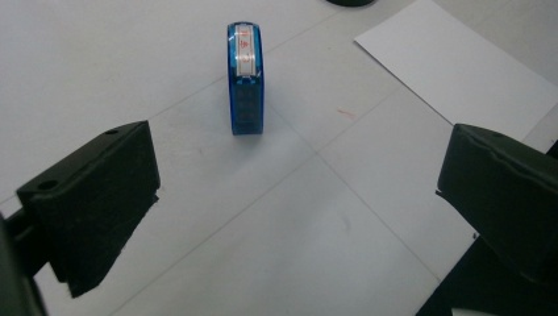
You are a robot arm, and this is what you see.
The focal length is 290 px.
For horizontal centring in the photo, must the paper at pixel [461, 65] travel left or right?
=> left
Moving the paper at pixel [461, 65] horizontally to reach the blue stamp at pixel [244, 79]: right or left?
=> left
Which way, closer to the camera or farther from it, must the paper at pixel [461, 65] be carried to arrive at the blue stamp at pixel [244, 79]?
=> closer
